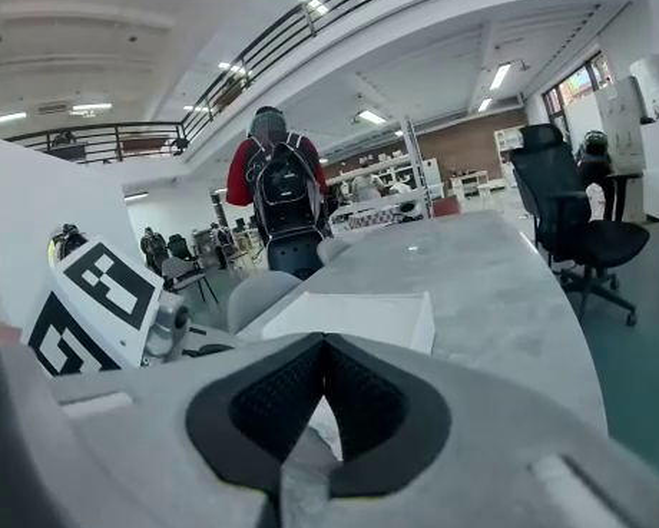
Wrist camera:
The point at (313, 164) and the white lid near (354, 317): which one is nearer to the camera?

The white lid near (354, 317).

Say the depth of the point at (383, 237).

Roughly 1014mm.

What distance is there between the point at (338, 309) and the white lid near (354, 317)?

Roughly 41mm.

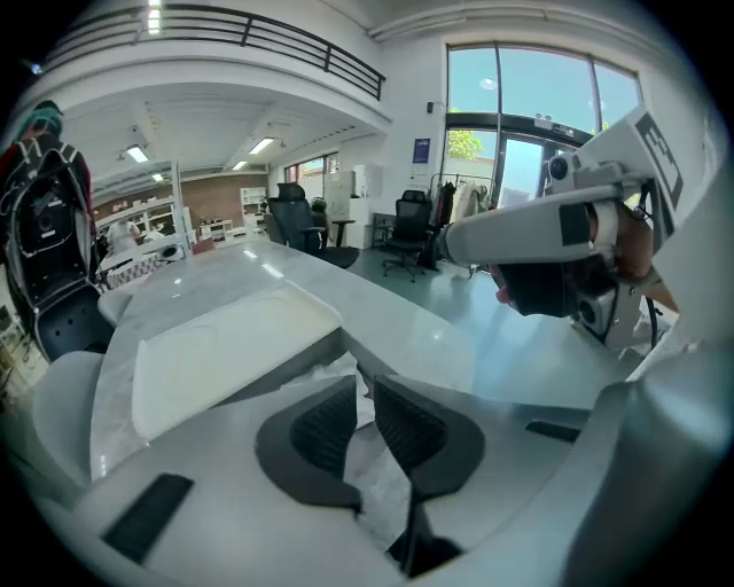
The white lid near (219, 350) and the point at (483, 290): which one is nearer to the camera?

The white lid near (219, 350).

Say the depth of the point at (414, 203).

Roughly 2295mm.

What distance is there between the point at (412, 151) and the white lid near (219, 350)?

Roughly 3686mm.

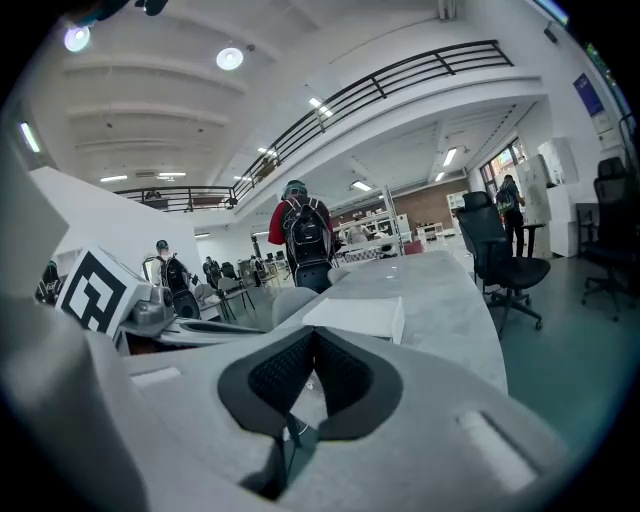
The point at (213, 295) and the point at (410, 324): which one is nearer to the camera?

The point at (410, 324).

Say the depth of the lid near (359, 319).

Roughly 346mm.

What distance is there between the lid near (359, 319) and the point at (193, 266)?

Roughly 3417mm.

